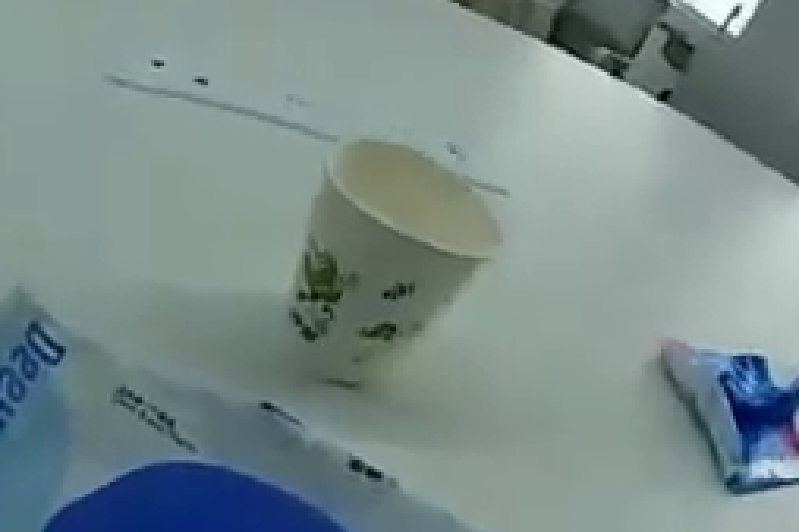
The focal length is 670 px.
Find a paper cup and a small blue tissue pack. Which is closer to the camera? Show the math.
Paper cup: at (347, 300), depth ≈ 24.1 cm
Small blue tissue pack: at (759, 410), depth ≈ 36.4 cm
Compare the depths: 24.1 < 36.4
Answer: paper cup
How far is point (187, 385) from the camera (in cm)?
21.7
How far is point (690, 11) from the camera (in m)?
3.065
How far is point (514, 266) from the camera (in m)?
0.403
